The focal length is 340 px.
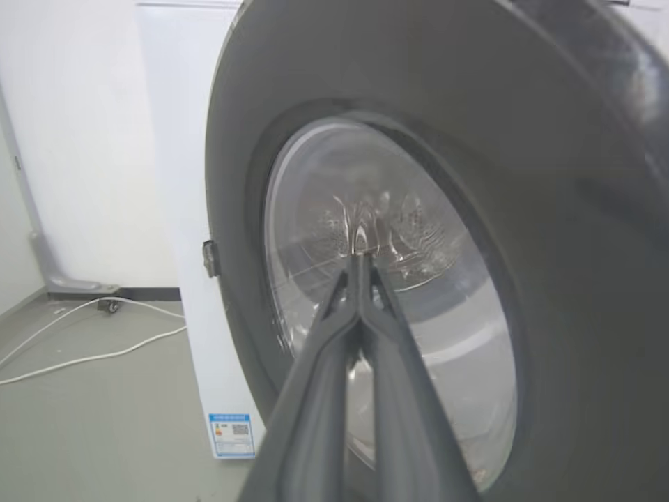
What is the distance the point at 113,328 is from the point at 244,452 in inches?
26.41

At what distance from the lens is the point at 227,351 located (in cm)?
54.6

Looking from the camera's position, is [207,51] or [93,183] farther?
[93,183]

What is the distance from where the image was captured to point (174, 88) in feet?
1.298

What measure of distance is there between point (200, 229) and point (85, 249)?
2.916 ft

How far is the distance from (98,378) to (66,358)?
149 mm

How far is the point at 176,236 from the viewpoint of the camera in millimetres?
471

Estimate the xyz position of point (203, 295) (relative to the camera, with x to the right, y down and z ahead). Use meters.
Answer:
(-0.183, 0.063, 0.505)

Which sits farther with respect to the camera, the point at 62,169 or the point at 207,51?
the point at 62,169

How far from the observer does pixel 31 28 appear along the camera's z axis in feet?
2.780

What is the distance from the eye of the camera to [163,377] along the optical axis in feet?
2.926

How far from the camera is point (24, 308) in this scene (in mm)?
1116

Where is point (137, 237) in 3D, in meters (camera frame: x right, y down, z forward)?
(-0.595, -0.042, 1.106)

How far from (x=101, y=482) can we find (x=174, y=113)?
2.197 feet

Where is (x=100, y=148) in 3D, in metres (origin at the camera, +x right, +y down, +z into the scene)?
(-0.632, -0.280, 0.981)

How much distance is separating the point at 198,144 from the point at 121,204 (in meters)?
0.787

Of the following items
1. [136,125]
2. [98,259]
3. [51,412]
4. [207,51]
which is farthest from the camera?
[98,259]

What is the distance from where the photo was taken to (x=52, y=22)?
2.761ft

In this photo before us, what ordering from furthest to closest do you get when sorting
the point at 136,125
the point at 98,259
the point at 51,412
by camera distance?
the point at 98,259, the point at 136,125, the point at 51,412

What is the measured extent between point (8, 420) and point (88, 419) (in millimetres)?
177

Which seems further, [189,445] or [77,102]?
[77,102]

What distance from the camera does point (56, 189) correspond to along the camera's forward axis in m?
1.036

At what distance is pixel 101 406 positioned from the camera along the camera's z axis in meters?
0.818
